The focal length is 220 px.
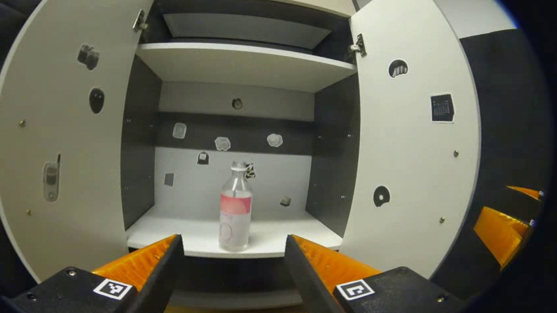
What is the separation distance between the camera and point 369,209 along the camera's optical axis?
383 mm

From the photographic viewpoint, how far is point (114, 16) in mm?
182

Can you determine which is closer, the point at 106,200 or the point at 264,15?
the point at 106,200

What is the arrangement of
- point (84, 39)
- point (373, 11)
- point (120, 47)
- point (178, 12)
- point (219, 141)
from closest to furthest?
1. point (84, 39)
2. point (120, 47)
3. point (373, 11)
4. point (178, 12)
5. point (219, 141)

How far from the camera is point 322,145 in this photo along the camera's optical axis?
62.9 centimetres

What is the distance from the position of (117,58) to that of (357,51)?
494 millimetres

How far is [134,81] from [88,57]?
0.674ft

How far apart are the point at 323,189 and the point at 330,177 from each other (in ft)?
0.174

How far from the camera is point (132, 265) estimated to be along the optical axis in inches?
3.21

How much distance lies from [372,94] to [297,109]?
12.80 inches

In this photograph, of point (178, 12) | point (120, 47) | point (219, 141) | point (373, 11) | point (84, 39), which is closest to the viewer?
point (84, 39)

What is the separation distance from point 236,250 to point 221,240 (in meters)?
0.041

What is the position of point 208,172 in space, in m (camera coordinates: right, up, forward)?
(-0.213, -0.058, 0.621)

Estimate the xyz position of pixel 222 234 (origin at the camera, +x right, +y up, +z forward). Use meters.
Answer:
(-0.102, -0.175, 0.380)

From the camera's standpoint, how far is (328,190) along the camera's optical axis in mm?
573

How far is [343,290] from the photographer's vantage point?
0.241 feet

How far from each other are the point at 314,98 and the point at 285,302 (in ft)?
2.314

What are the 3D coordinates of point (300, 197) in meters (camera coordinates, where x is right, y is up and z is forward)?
(0.079, -0.154, 0.699)

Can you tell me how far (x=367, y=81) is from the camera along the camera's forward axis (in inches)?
15.75

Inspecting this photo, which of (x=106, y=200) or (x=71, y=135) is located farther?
(x=106, y=200)

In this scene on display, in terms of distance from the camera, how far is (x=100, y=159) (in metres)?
0.241

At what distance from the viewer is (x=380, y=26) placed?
31.8cm

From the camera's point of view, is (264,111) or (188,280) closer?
(188,280)
